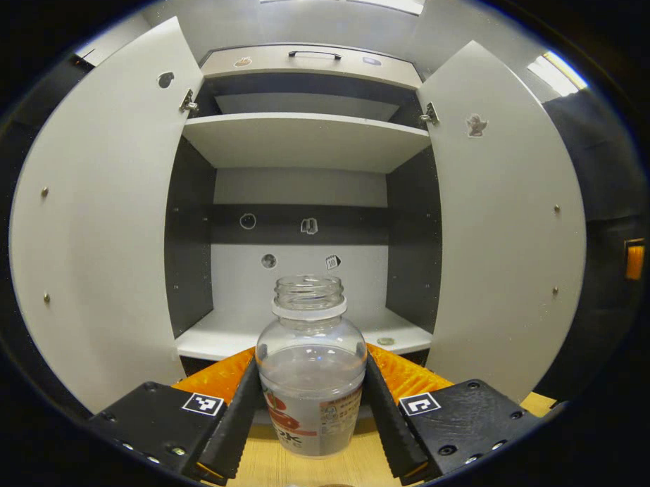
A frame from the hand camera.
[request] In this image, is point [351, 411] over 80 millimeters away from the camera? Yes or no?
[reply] Yes
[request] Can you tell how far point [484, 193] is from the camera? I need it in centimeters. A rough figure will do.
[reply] About 25 centimeters
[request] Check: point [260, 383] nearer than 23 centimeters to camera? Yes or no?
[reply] Yes
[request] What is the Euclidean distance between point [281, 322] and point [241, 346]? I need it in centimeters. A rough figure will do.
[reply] About 30 centimeters
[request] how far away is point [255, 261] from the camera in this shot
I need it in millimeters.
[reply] About 539 millimeters
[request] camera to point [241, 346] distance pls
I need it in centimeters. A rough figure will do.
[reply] About 33 centimeters
